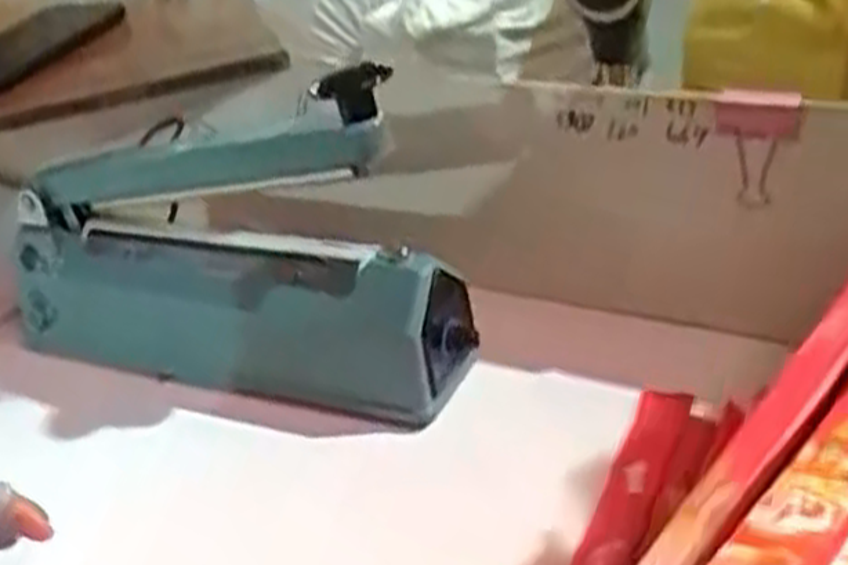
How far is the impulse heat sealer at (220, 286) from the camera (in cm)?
67.2
